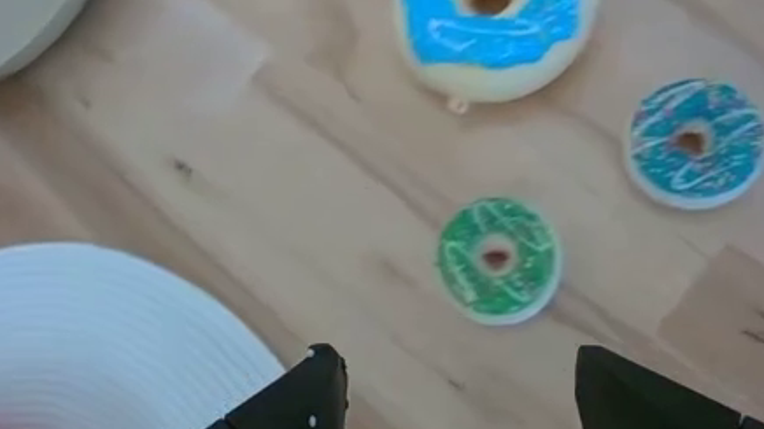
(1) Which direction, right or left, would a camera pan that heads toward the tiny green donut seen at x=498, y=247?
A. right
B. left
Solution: A
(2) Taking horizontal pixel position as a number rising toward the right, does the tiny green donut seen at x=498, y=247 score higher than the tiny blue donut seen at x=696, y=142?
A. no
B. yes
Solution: A
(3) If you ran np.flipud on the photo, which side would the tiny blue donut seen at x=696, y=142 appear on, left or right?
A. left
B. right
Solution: B
